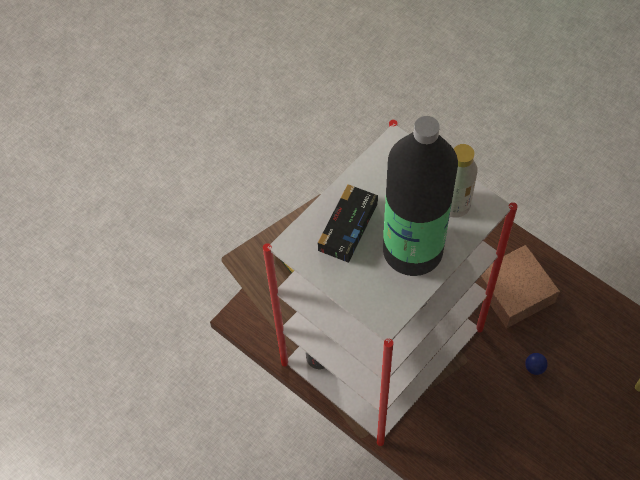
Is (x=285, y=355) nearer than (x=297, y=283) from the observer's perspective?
No

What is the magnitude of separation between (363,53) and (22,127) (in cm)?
100.2

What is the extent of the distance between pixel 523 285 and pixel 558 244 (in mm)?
830

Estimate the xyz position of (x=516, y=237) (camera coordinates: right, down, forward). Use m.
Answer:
(0.385, -0.005, 2.016)

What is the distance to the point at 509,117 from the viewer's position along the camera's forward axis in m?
2.894

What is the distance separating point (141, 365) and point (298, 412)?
413mm

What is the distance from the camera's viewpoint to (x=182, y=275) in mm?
2684

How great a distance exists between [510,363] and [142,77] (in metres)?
1.568

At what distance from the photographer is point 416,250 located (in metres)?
1.405

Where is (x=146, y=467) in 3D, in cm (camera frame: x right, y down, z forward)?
(-41.2, 54.0, 244.4)

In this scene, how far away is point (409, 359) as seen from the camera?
1.734 metres

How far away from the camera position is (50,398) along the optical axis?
2.533 meters

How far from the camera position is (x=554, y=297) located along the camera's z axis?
6.292ft

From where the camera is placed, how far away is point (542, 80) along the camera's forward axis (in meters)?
2.951

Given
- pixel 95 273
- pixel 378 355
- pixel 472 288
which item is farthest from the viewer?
pixel 95 273

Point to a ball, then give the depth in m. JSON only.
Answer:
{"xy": [536, 363], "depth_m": 1.849}

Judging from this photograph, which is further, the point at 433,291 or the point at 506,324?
the point at 506,324

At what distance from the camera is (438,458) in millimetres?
1811
